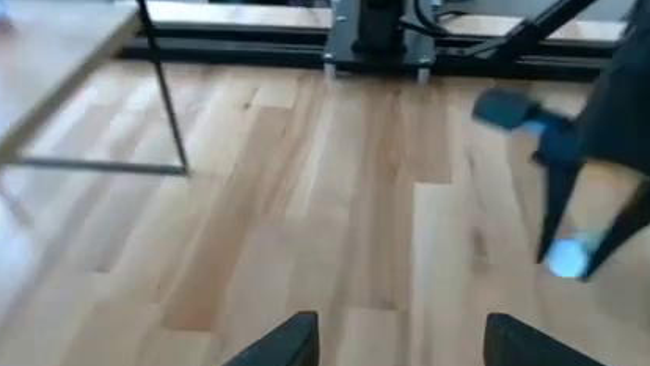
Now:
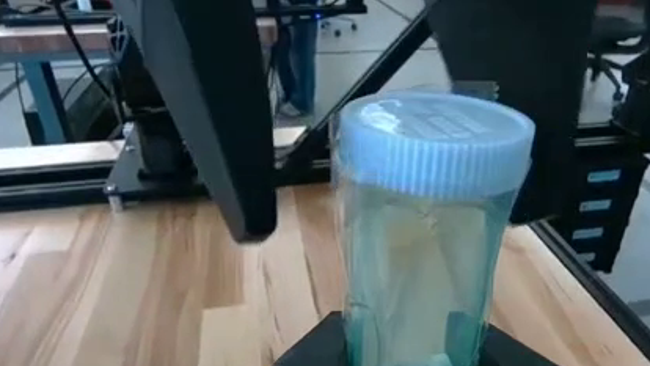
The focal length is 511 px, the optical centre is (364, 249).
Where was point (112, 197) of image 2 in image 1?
[328, 64]
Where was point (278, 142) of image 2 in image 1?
[485, 31]
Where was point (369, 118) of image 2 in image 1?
moved
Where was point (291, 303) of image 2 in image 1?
[494, 191]
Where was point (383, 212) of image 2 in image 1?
moved
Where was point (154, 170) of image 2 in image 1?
[366, 43]
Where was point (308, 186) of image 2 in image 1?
[512, 81]
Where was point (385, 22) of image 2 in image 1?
out of view
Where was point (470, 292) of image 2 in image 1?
moved
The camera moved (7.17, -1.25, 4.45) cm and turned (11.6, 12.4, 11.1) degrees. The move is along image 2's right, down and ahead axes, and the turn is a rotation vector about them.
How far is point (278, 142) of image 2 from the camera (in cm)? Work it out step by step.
In image 1: (485, 31)
Lens distortion: small
Without the rotation = (485, 31) rotated by (-11.6, -12.4, -11.1) degrees = (338, 140)
Disparity in x = 338 - 278 = 60 px
Pixels from centre = 338 - 364 = -26 px
Depth = (focal length * move right - pixels from centre * move ahead) / disparity = (511 * 7.17 - (-26) * 4.45) / 60 = (3663.87 - (-115.7)) / 60 = 3779.57 / 60 = 63.0 cm
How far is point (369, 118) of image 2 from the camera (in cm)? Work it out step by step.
In image 1: it moved, so can't triangulate
Depth by eye ≈ 7.2 cm
